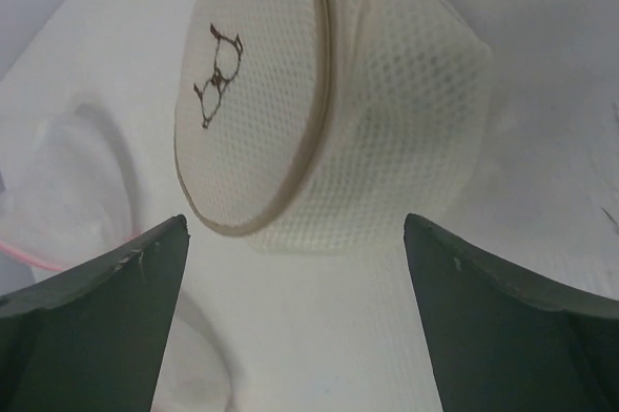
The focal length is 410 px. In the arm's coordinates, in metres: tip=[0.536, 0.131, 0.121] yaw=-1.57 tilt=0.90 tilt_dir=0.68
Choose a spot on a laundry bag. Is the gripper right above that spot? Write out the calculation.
Laundry bag: at (336, 85)
Spot straight below the gripper: (375, 190)
Gap right in the picture: about -0.008 m
Gap up in the picture: about 0.049 m
Picture right, in the arm's axes = (cos(yaw), sin(yaw)) = (cos(-1.57), sin(-1.57)) = (0.001, -1.000)
Picture up, in the arm's axes = (-sin(yaw), cos(yaw)) = (1.000, 0.001)
Move = gap right * picture right + gap up * picture up = -0.008 * (0.001, -1.000) + 0.049 * (1.000, 0.001) = (0.049, 0.008) m
Goal = tip + move = (0.536, 0.131) + (0.049, 0.008) = (0.585, 0.139) m
Distance to move = sqrt(0.049^2 + 0.008^2) = 0.050 m
Lined up (within 0.02 m)? 0.050 >= 0.02, so no
